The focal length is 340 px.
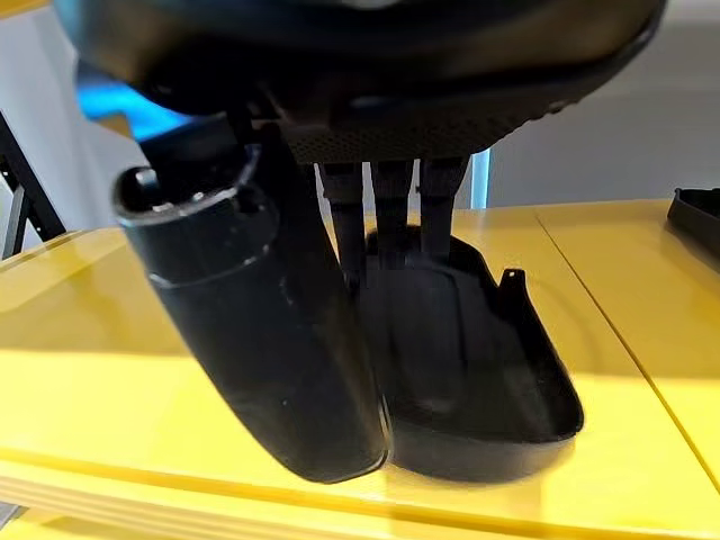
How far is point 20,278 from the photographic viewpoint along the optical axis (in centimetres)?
48.6

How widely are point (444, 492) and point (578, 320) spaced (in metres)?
0.198

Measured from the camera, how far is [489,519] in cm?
16.0

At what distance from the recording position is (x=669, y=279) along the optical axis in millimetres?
325

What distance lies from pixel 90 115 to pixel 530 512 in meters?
0.213

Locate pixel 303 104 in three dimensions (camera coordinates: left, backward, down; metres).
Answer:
(0.009, -0.054, -0.028)

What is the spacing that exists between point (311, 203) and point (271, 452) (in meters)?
0.056

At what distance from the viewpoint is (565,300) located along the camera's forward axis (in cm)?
31.0

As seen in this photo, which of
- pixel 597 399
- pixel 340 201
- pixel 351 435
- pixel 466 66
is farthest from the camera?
pixel 597 399

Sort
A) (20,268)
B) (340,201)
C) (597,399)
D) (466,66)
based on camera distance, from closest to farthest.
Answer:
(466,66), (340,201), (597,399), (20,268)

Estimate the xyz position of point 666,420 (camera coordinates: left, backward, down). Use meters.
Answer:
(-0.181, -0.199, 0.084)

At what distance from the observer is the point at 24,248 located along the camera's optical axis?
2.096ft

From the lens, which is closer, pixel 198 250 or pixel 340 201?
pixel 198 250

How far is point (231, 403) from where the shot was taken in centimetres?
6.9

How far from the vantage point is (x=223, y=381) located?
0.066 metres

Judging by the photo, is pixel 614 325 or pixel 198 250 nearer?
pixel 198 250

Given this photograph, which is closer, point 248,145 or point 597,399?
point 248,145

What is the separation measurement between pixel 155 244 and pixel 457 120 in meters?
0.056

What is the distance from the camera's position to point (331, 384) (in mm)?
68

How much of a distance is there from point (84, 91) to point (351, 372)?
0.067 metres

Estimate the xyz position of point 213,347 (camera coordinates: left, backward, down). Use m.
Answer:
(0.026, -0.061, 0.012)

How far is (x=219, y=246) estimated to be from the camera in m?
0.053
